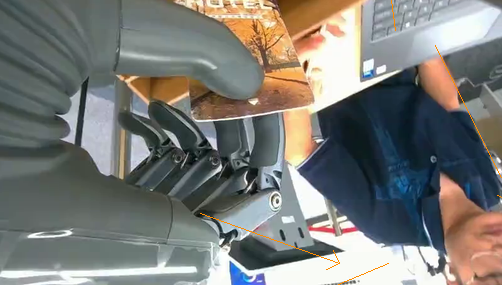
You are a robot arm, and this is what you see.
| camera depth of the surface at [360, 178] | 568 mm. |
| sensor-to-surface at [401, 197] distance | 552 mm. |
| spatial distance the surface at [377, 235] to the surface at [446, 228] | 125 mm. |
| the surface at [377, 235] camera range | 565 mm. |
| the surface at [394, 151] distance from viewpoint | 591 mm. |
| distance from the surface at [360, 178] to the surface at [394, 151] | 104 mm. |
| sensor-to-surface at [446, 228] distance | 516 mm. |
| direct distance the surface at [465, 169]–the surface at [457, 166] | 18 mm. |
